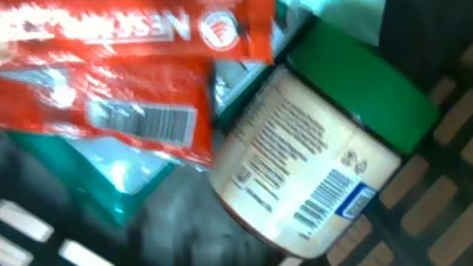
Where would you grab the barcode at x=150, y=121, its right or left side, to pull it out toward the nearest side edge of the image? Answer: left
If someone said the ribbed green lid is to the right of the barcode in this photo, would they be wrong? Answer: no
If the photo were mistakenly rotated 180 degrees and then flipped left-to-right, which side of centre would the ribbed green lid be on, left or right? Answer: right
